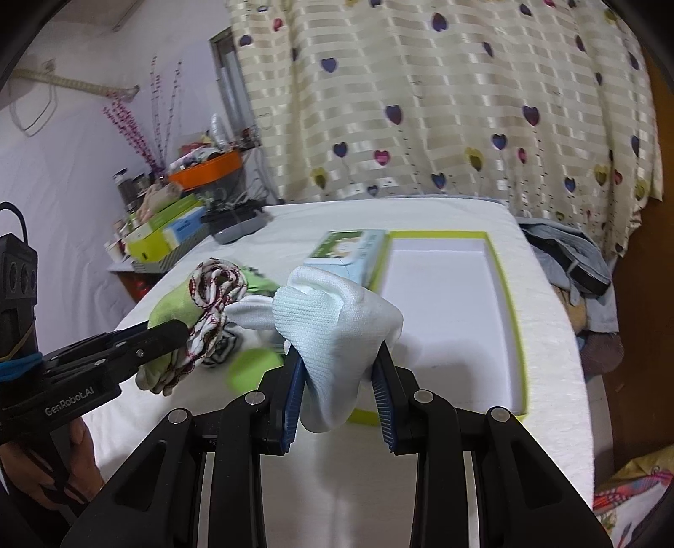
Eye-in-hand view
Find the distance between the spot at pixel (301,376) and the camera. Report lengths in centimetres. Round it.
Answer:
approximately 10 centimetres
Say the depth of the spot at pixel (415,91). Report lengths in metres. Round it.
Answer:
approximately 0.51 metres
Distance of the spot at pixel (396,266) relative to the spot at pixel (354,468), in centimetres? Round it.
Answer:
approximately 27 centimetres
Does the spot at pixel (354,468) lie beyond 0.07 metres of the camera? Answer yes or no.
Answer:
yes
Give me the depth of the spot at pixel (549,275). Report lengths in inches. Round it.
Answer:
approximately 18 inches
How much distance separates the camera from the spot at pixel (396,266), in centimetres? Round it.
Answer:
approximately 36 centimetres
